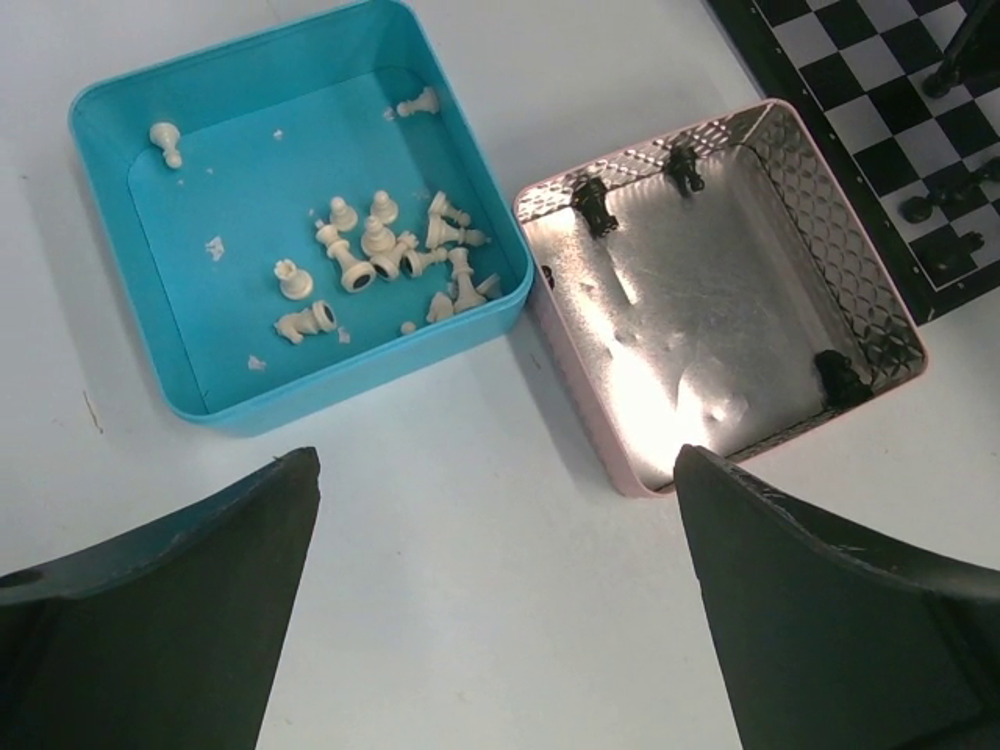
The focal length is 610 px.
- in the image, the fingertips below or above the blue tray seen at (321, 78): Below
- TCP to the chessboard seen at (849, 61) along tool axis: 31.2 cm
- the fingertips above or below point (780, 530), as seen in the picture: Above
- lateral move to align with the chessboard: Right by 21.8 cm
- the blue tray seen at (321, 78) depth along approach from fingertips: 28.5 cm
